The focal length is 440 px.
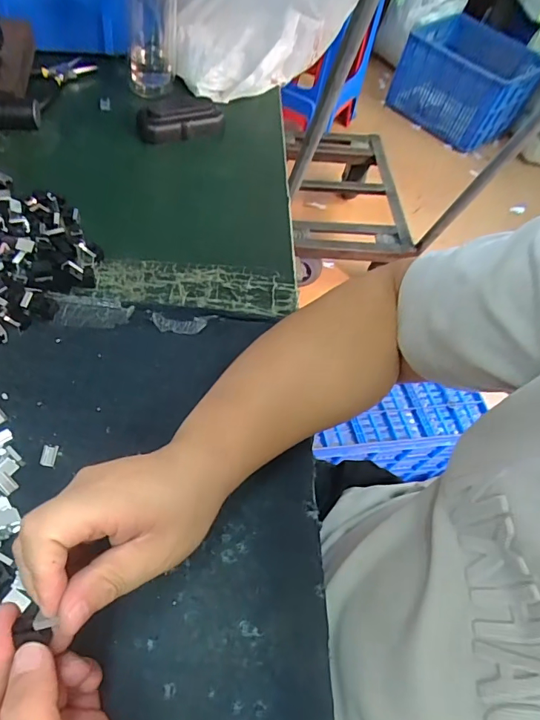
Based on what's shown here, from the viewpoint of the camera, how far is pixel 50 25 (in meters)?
0.687

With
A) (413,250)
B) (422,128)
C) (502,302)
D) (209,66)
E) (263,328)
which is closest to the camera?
(502,302)

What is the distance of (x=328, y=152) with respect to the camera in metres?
1.713

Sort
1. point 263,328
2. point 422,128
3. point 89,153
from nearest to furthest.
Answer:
point 263,328 → point 89,153 → point 422,128

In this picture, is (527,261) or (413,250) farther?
(413,250)

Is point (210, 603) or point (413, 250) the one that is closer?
point (210, 603)

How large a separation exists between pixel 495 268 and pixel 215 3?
0.544 m

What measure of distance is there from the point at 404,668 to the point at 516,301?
229 mm

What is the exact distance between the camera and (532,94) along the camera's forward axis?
228.1 centimetres

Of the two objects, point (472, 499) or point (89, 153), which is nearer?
point (472, 499)

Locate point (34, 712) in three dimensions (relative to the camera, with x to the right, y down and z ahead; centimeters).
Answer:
(-10.2, 15.4, 15.4)

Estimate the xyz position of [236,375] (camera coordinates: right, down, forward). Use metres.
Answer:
(-0.029, 0.017, 0.335)

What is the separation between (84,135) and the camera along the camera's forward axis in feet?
1.956

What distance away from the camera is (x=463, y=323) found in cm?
33.1

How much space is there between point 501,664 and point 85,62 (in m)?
0.814

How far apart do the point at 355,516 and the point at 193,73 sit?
2.017 ft

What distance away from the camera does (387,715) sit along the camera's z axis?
0.255 m

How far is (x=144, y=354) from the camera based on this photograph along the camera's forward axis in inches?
15.45

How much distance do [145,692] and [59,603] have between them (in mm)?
108

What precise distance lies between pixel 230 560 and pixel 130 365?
18.8cm

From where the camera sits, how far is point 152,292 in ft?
1.459

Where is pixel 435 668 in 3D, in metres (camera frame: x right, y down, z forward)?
(0.094, 0.183, 0.255)

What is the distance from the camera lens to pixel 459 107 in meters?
2.228
